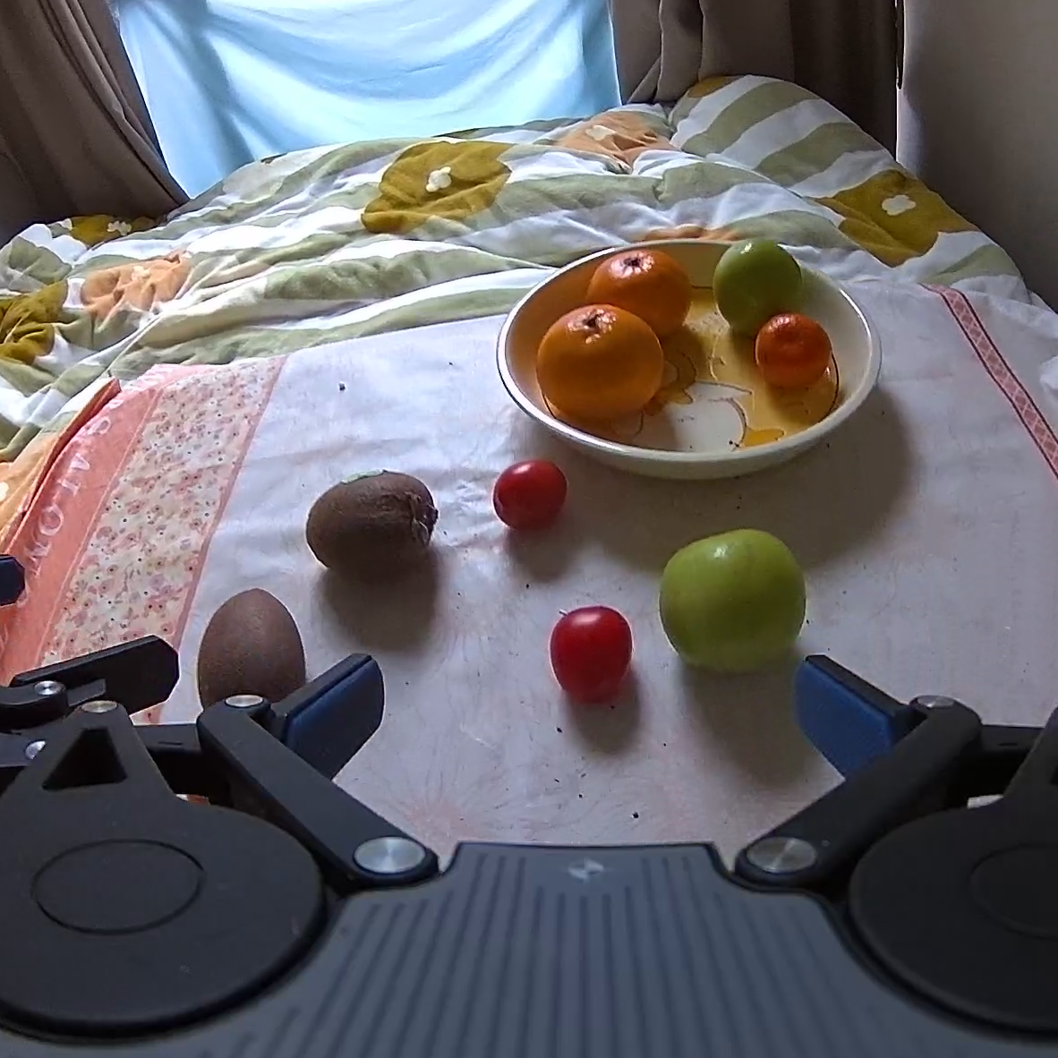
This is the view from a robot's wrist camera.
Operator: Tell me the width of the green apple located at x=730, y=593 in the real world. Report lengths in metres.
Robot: roughly 0.052 m
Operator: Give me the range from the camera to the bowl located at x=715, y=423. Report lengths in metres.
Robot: Approximately 0.329 m.
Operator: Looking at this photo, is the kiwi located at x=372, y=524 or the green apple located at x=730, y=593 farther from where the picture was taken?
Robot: the kiwi
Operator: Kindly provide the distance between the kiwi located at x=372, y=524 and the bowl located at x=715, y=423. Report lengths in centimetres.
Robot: The distance is about 17.2 cm.
